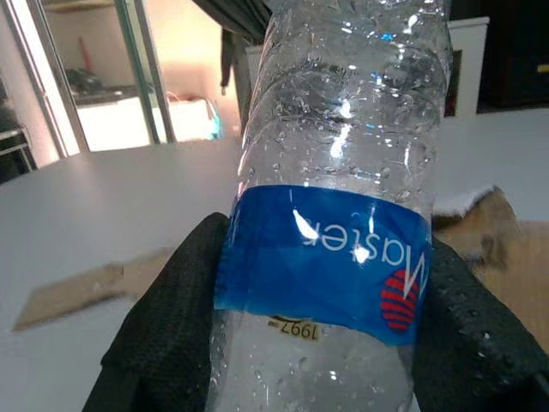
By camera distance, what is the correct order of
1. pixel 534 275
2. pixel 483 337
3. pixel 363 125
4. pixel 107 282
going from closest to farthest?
pixel 483 337 < pixel 363 125 < pixel 534 275 < pixel 107 282

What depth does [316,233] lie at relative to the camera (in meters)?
0.065

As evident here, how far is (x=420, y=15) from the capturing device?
85 mm

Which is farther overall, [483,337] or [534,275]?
[534,275]

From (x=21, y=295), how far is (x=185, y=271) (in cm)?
26.5

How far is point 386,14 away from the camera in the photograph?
84 millimetres

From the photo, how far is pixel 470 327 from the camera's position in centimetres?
6.0

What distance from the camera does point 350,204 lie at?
6.6cm

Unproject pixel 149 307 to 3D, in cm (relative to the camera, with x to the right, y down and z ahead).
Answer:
(-2.4, 1.9, 6.4)

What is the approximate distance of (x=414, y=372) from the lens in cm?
7.2

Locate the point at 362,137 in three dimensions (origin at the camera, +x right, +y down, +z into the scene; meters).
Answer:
(0.019, -0.015, 0.078)

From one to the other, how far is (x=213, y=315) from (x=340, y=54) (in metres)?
0.067

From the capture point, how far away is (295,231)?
2.60 inches

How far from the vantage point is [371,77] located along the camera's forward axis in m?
0.082

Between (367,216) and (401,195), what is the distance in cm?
1.3

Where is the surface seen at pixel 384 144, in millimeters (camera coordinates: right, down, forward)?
(24, -14, 78)

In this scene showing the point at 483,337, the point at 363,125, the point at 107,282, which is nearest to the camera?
the point at 483,337

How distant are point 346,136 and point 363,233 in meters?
0.024

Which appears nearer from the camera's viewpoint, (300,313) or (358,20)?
(300,313)

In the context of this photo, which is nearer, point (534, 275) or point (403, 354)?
point (403, 354)

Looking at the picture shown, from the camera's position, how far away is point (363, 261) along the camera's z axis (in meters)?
0.064
